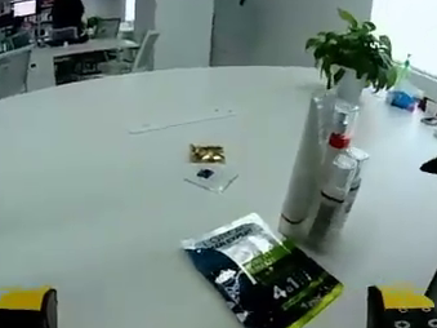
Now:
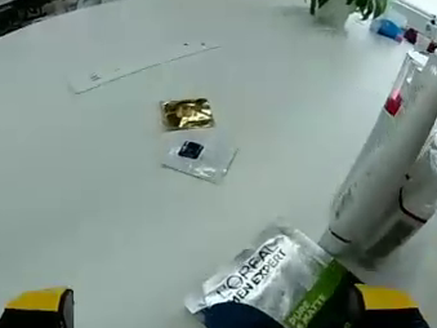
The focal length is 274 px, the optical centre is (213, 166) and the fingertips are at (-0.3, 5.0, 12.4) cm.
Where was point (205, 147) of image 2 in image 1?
[215, 173]
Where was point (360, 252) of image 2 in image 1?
[304, 234]
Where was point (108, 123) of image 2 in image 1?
[152, 153]
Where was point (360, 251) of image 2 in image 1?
[304, 233]
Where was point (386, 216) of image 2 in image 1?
[313, 201]
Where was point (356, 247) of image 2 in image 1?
[301, 229]
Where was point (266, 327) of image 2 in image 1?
[229, 266]
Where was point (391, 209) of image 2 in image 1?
[315, 196]
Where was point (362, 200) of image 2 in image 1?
[293, 187]
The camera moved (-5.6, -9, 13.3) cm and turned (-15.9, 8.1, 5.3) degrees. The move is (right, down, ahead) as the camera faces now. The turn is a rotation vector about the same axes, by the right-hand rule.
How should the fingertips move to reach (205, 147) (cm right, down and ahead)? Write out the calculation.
Match in image 1: (215, 173)
Lens distortion: small
With the camera's turn undone = (215, 173) rotated by (15.9, -8.1, -5.3) degrees = (172, 97)
Disparity in y = 97 − 147 = -50 px
Pixels from centre = 97 − 166 = -69 px
Depth = (focal length × move down − pixels from centre × move ahead) / disparity = (274 × (-9) − (-69) × 13.3) / (-50) = (-2466 − (-917.7)) / (-50) = -1548.3 / (-50) = 31.0 cm
Right of the camera = (x − centre x) × depth / focal length = (205 − 213) × 31.0 / 274 = -0.9 cm
Down from the camera = (y − centre y) × depth / focal length = (147 − 166) × 31.0 / 274 = -2.1 cm
From the fingertips = (right, down, depth) − fingertips = (-0.9, -2.1, 31.0) − (-0.3, 5.0, 12.4) = (-0.6, -7.1, 18.6) cm
Is that point where the fingertips would close? no
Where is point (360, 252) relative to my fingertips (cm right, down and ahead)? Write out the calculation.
Match in image 1: (304, 234)
Lens distortion: too large to triangulate
Estimated depth ≈ 20.3 cm
Right of the camera ≈ 12.7 cm
Down from the camera ≈ 7.4 cm
From the fingertips = (right, down, depth) − fingertips = (12.7, 7.4, 20.3) − (-0.3, 5.0, 12.4) = (13.0, 2.4, 7.9) cm
Is that point where the fingertips would close? no
